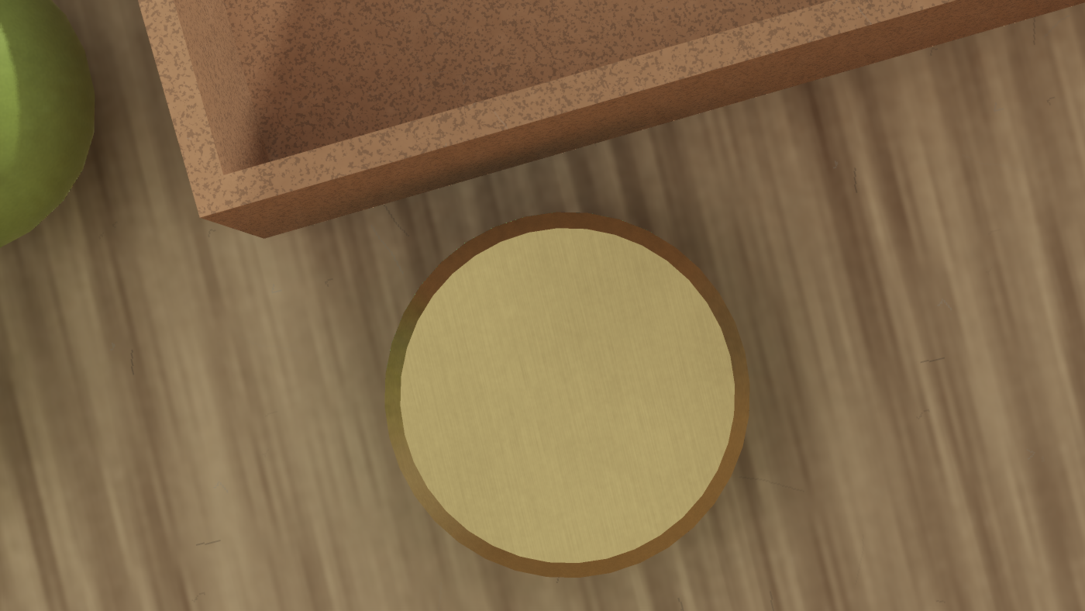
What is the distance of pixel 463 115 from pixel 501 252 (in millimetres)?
48

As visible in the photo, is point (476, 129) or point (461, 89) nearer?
point (476, 129)

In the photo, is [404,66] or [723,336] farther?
[404,66]

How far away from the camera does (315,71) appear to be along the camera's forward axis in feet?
1.299

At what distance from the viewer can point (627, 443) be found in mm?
363

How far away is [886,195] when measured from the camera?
1.308 feet

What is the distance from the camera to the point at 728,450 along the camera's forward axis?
363 mm

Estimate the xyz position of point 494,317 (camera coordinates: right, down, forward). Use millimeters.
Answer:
(-11, 3, 363)

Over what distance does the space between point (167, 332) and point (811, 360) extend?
16.2 cm

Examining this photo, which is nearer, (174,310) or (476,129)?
(476,129)

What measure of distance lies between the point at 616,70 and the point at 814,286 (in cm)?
10.1

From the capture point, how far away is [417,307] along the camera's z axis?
1.197 feet

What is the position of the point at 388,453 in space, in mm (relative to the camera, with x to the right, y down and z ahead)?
(-39, 37, 398)

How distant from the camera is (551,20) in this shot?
15.60 inches

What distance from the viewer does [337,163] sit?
0.324 meters

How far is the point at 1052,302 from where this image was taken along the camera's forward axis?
398mm

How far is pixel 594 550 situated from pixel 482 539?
0.085 ft
